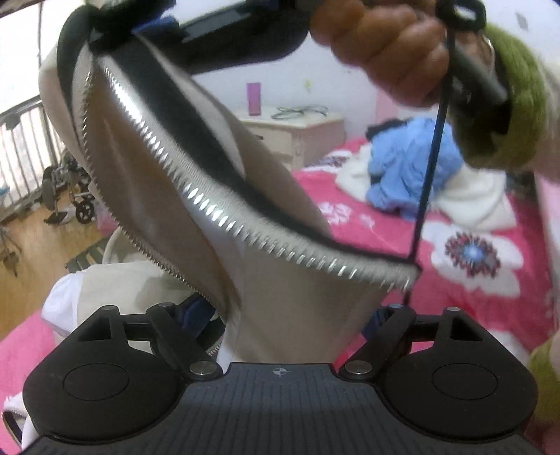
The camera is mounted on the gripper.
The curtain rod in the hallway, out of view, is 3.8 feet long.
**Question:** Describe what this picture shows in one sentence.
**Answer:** A black gripper is in front of a beige fabric item with a zipper, above a bed with patterned covers and crumpled cloths in a room.

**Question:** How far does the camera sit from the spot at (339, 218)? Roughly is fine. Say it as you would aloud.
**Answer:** forty-five centimetres

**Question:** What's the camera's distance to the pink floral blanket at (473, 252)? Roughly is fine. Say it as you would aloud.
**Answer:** thirty-six centimetres

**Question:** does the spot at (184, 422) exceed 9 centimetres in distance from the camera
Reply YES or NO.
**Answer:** NO

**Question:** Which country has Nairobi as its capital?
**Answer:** Kenya

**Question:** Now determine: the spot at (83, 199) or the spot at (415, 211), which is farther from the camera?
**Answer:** the spot at (83, 199)

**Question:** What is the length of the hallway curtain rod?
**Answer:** 3.8 feet

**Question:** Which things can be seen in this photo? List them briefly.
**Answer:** Gripper, zippered fabric item, floral bedding, blue cloth, white cabinet, purple container

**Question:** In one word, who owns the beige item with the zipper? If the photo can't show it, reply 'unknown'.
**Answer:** Unknown

